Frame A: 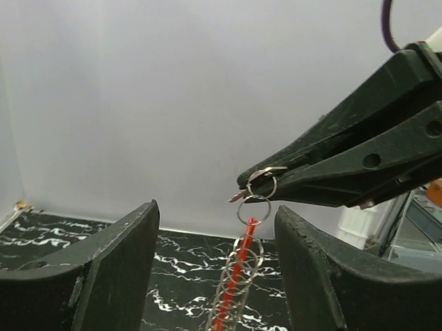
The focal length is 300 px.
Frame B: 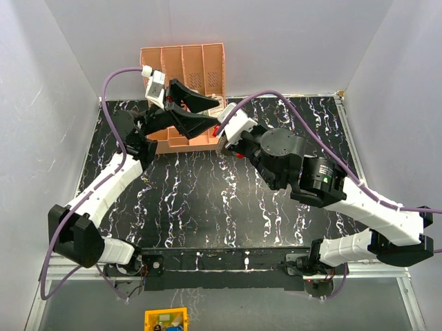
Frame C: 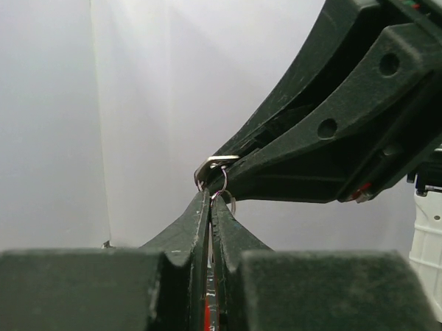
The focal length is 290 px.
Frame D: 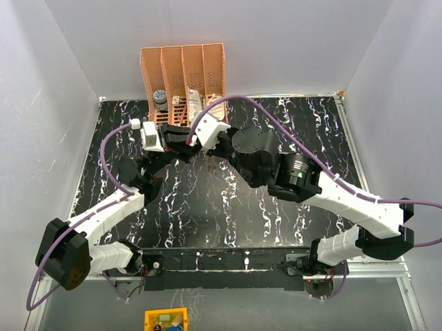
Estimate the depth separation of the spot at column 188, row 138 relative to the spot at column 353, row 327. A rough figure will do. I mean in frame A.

70 cm, approximately.

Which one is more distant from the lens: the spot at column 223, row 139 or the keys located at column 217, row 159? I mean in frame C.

Looks like the spot at column 223, row 139.

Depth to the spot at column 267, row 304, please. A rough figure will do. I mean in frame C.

The depth is 3 cm.

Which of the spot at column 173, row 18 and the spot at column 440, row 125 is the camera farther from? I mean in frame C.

The spot at column 173, row 18 is the farther one.

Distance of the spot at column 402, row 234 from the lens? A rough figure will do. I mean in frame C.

The depth is 70 cm.

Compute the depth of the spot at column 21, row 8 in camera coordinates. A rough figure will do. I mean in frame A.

Estimated at 65 cm.

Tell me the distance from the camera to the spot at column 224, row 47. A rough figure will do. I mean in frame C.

The spot at column 224, row 47 sits about 70 cm away.

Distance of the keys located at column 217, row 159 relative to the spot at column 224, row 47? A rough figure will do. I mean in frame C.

~62 cm

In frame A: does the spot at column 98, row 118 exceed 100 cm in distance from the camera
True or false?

False

